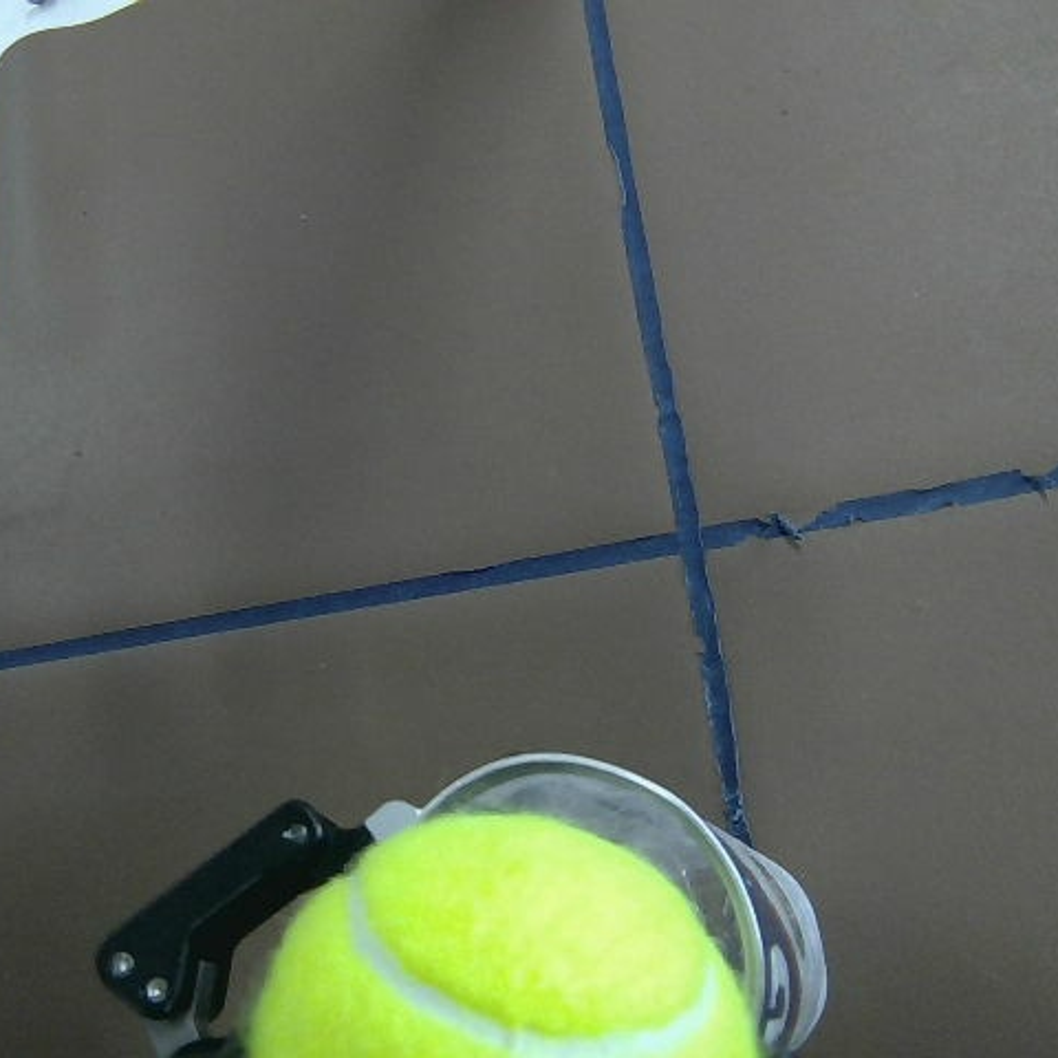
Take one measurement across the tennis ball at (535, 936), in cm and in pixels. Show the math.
Physical span ~ 5.6 cm
Endpoints: (285, 936), (706, 936)
Span in the image = 706 - 285 = 421 px
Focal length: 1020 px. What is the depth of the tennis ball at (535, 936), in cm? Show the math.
Distance = focal length * physical span / span in the image = 1020 * 5.6 / 421 = 13.6 cm
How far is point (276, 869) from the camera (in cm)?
22.9
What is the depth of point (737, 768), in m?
0.41
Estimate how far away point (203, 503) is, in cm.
53.8
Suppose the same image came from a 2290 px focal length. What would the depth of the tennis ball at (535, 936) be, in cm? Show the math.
Distance = focal length * physical span / span in the image = 2290 * 5.6 / 421 = 30.5 cm
